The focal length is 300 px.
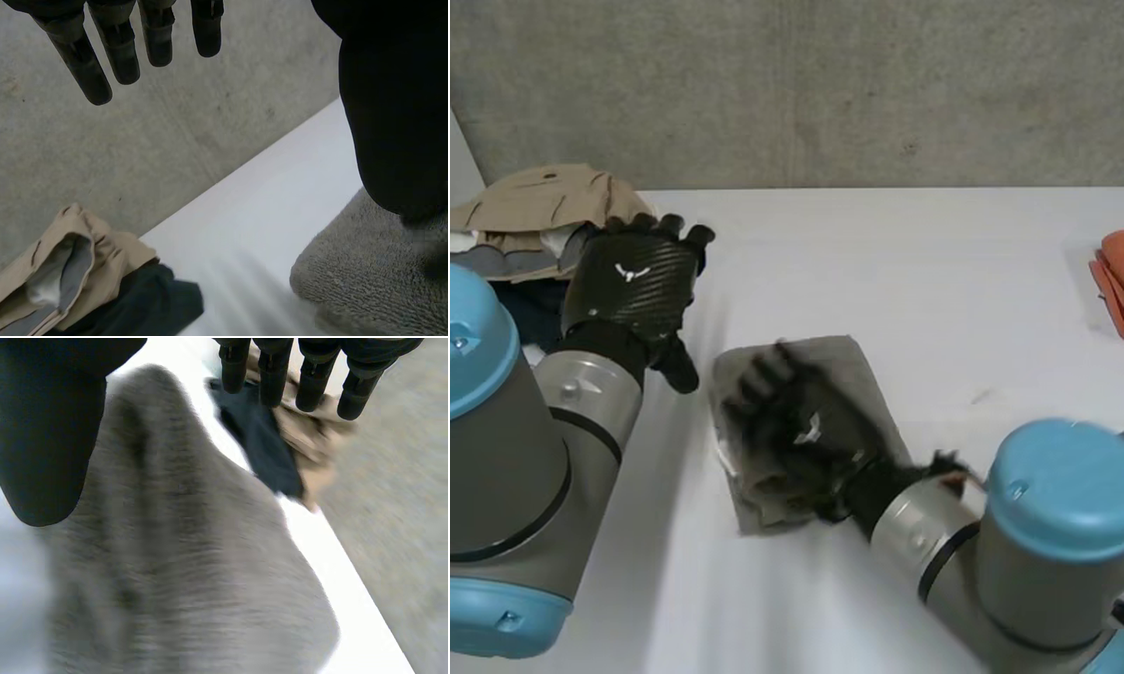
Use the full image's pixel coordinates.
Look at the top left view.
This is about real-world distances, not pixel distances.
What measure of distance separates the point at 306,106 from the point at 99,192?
561 mm

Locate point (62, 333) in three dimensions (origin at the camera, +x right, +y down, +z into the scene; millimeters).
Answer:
(-162, 166, 293)

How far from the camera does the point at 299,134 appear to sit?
2.375 feet

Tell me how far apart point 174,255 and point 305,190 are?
0.243 meters

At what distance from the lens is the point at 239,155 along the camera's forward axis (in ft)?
2.484

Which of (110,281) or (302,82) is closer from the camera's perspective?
(110,281)

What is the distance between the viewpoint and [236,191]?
0.619m

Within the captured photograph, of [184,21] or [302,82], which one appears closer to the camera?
[184,21]

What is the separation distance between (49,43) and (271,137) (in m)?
0.535

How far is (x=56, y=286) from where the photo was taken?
12.43 inches

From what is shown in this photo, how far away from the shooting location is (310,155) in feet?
1.898

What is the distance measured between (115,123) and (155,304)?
0.432 meters

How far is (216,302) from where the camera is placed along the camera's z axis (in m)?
0.346

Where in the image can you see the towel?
(377,275)

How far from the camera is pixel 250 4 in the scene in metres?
0.723

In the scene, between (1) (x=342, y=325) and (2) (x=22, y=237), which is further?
(2) (x=22, y=237)

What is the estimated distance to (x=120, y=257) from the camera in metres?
0.355

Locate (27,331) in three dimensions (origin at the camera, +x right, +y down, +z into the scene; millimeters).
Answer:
(-181, 152, 270)
